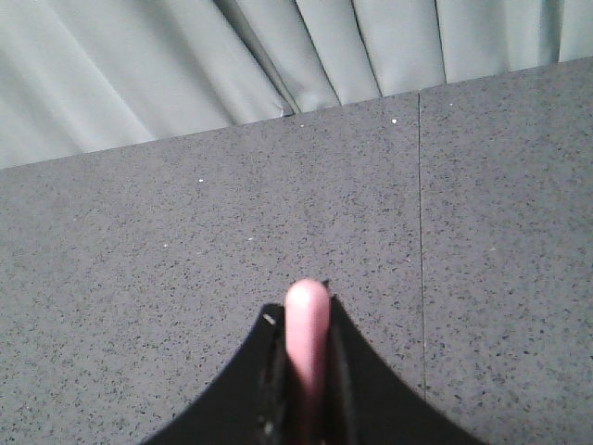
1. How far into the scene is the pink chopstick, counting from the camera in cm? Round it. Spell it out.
Nine centimetres
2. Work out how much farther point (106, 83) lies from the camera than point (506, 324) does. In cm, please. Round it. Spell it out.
Twenty-nine centimetres
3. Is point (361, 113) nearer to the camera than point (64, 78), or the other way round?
Point (361, 113)
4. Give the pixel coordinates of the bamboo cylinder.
Not in the image
